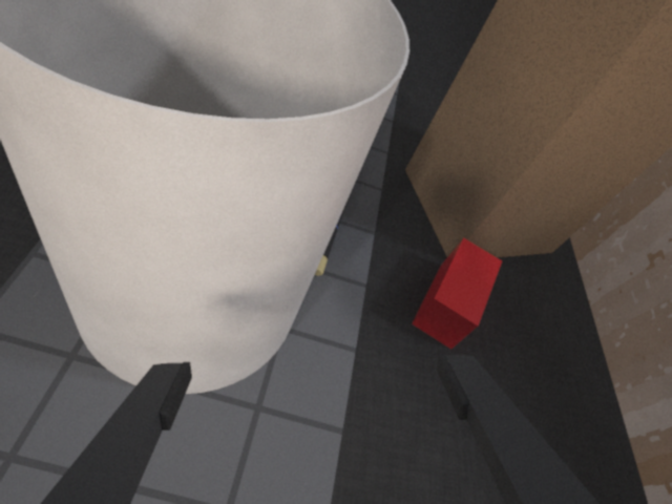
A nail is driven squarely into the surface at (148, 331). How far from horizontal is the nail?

0 degrees

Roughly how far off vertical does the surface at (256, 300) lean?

0 degrees

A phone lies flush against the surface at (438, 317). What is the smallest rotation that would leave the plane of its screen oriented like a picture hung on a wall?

0 degrees

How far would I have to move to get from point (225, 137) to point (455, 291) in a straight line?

21.8 centimetres

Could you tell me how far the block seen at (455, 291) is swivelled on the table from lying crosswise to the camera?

61 degrees

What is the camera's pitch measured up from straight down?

40 degrees

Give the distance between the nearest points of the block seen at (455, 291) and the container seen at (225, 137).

8.2 centimetres

